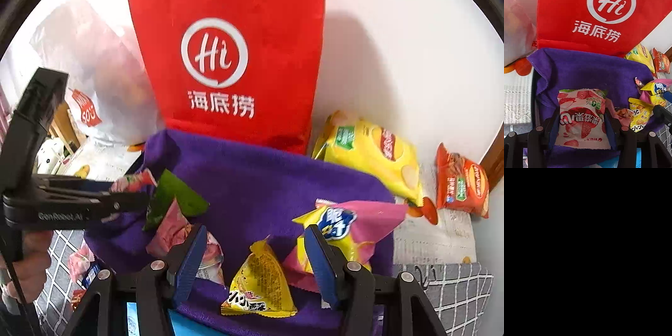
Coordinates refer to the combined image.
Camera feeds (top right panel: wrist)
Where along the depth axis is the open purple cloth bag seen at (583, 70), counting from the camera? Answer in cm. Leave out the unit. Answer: 21.3
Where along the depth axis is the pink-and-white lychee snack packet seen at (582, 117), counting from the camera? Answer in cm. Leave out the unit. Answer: 9.5
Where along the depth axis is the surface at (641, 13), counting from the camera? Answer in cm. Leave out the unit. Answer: 12.2
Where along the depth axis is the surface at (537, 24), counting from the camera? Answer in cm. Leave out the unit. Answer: 12.4
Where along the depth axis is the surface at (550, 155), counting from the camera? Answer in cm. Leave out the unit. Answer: 11.1
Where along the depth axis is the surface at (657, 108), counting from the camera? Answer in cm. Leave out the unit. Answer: 11.5
